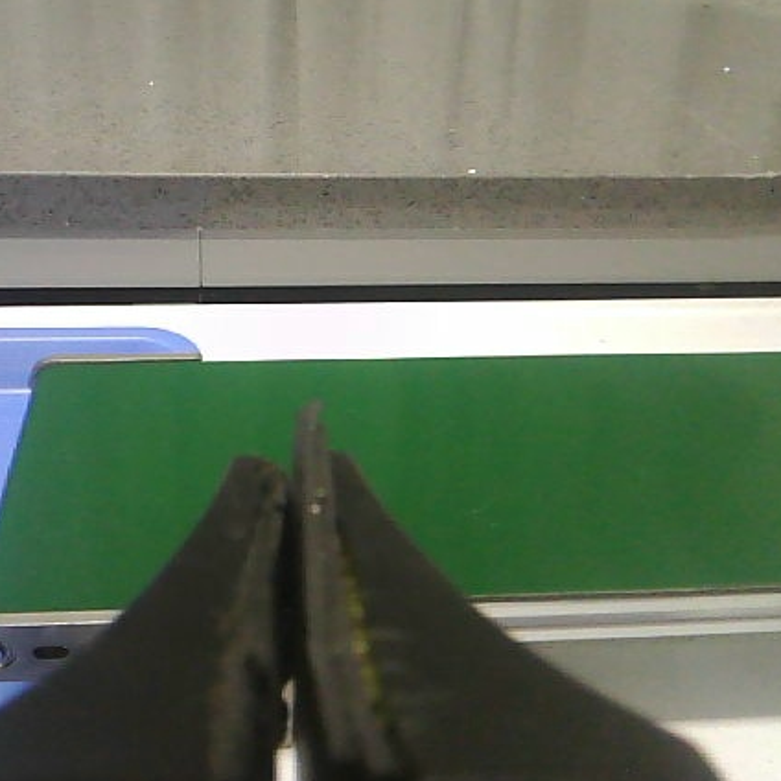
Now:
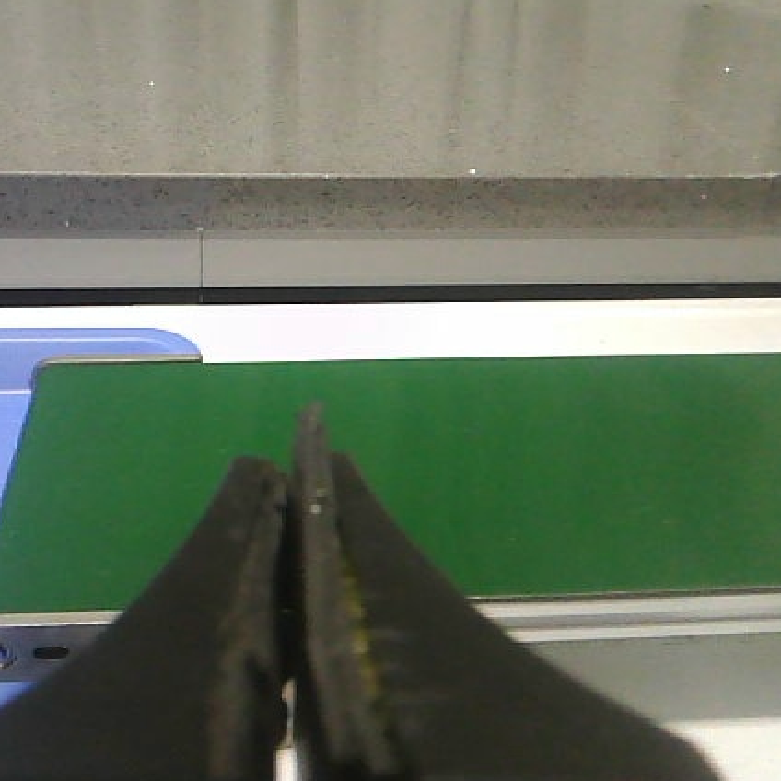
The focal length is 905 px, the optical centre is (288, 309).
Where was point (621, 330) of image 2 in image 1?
[621, 330]
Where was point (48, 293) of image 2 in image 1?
[48, 293]
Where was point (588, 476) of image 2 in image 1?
[589, 475]
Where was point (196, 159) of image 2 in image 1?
[195, 158]
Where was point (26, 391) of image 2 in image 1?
[25, 390]
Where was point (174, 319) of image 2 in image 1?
[173, 318]
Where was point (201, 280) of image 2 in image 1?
[200, 280]
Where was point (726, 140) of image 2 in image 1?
[726, 140]
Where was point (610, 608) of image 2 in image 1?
[611, 608]
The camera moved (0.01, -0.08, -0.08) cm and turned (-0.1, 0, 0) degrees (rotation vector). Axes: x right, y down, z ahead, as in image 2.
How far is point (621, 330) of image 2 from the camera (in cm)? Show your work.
Match in image 1: (621, 330)
Lens distortion: small
Corrected for the turn = (621, 330) rotated by (0.1, 0, 0) degrees = (621, 328)
Disparity in y = 328 - 330 = -2 px, too small to triangulate
Depth ≈ 60.8 cm
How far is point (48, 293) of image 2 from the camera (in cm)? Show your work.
Match in image 1: (48, 293)
Lens distortion: small
Corrected for the turn = (48, 293) rotated by (0.1, 0, 0) degrees = (48, 291)
Disparity in y = 291 - 293 = -2 px, too small to triangulate
Depth ≈ 60.0 cm
